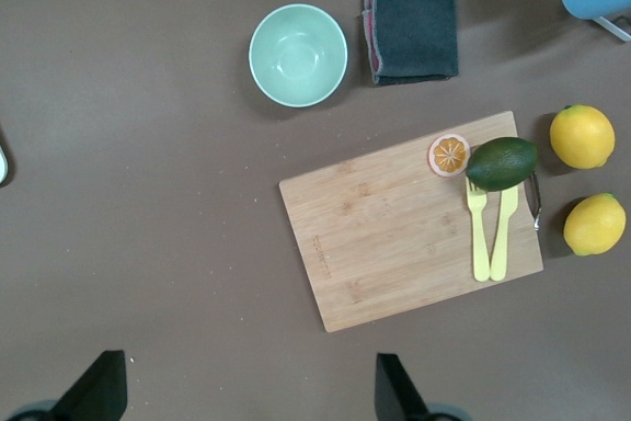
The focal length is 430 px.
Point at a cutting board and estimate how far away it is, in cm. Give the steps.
Pixel: (390, 229)
Edges: (394, 146), (441, 300)
Apparent size = √((441 − 394)² + (300 − 146)²) = 161 px
Actual size ≈ 23.8 cm
Depth = focal length × actual size / apparent size = 430 × 23.8 / 161 = 63.6 cm
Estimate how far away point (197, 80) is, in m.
0.575
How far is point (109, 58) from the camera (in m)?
0.570
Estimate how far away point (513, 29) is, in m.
0.557
